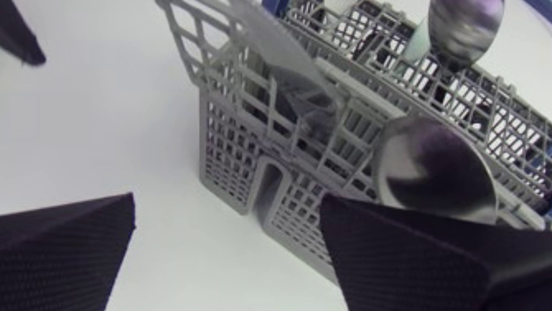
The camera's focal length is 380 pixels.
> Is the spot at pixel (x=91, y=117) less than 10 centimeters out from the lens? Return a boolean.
False
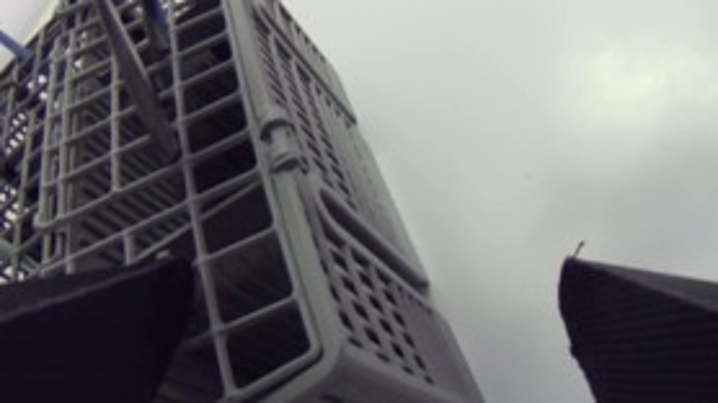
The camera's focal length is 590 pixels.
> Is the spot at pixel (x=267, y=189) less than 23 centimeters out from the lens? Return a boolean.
True
